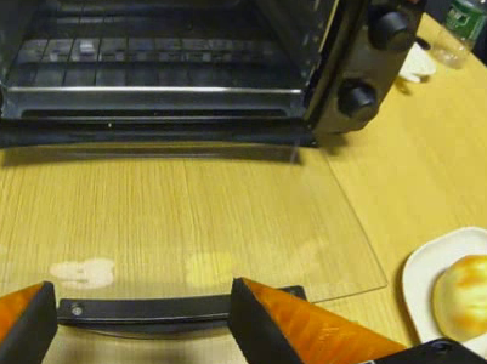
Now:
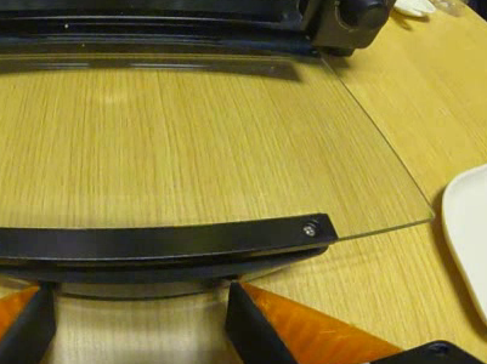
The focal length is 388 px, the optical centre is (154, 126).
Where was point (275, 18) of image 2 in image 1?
[282, 113]
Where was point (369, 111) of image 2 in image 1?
[353, 195]
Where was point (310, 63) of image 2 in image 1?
[310, 148]
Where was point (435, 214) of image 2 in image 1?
[395, 280]
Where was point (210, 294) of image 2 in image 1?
[221, 337]
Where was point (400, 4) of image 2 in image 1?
[401, 74]
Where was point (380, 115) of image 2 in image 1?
[367, 190]
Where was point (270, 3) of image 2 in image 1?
[279, 98]
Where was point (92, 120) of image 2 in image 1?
[135, 206]
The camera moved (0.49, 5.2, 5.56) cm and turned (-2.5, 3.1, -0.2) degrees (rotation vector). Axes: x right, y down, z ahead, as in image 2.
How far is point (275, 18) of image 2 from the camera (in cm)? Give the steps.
In image 1: (282, 113)
Lens distortion: too large to triangulate
Estimated depth: about 22.2 cm
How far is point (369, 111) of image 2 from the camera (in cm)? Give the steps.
In image 1: (353, 195)
Lens distortion: too large to triangulate
Estimated depth: about 21.6 cm
